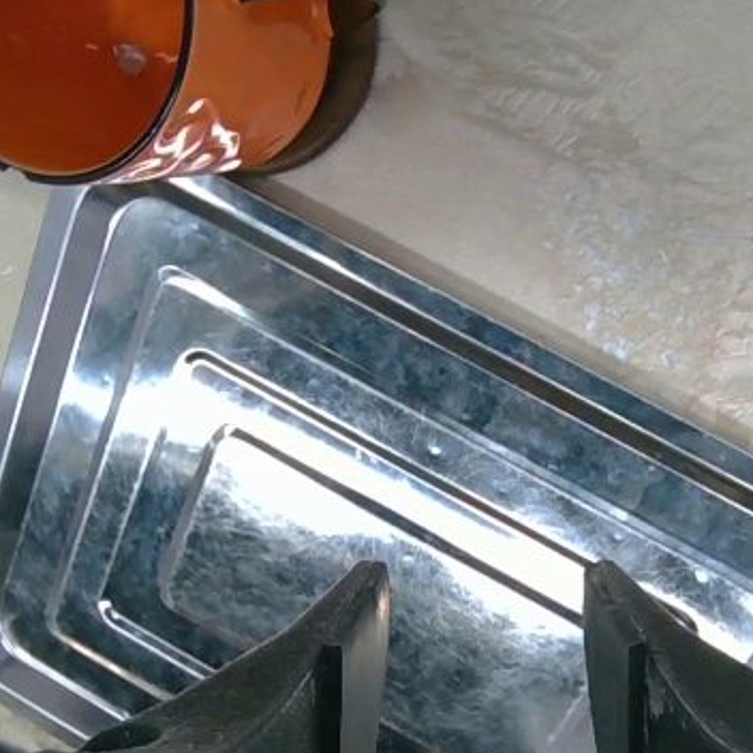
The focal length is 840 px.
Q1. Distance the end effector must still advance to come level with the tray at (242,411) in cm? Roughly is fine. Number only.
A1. 14

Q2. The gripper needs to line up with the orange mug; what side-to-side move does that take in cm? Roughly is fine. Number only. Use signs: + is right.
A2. -12

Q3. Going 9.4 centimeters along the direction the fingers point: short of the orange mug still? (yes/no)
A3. Yes.

